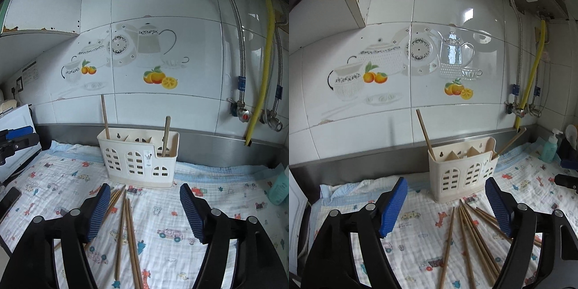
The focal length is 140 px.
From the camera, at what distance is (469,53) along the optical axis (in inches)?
13.28

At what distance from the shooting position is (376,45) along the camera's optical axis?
0.26 m

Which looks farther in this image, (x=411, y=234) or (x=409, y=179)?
(x=409, y=179)

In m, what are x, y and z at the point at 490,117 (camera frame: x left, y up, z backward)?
(-0.212, 0.101, -0.471)

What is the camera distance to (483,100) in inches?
16.89

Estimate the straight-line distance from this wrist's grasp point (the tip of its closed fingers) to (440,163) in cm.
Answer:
15.0

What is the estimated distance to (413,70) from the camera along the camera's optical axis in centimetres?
32.0

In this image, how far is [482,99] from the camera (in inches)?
16.76

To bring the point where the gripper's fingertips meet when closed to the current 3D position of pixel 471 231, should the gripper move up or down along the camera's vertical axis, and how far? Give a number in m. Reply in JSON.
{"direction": "down", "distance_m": 0.167}

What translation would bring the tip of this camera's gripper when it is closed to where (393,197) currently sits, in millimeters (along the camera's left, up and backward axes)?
(41, -3, 40)

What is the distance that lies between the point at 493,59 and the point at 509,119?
0.26 meters

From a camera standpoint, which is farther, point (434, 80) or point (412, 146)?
point (412, 146)

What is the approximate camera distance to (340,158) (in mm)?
339

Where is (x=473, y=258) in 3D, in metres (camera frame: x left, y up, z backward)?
(-0.076, -0.238, -0.202)

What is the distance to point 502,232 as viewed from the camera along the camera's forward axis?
246 millimetres

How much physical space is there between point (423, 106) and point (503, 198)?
0.34 meters

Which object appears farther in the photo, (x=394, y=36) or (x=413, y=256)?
(x=394, y=36)

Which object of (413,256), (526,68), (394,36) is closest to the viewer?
(413,256)

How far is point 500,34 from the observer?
1.055 feet

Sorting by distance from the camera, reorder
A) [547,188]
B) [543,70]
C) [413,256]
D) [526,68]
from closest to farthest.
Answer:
[413,256], [547,188], [526,68], [543,70]

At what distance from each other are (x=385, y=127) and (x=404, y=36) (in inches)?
10.02

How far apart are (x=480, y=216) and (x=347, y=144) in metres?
0.42

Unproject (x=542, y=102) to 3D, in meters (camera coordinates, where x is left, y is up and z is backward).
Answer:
(-0.565, 0.222, -0.521)

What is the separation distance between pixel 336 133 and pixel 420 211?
1.050ft

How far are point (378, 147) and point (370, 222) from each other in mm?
349

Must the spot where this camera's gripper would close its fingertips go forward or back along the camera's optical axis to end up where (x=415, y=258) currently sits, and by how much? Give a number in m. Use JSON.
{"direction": "forward", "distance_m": 0.079}

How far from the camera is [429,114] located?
39.4 centimetres
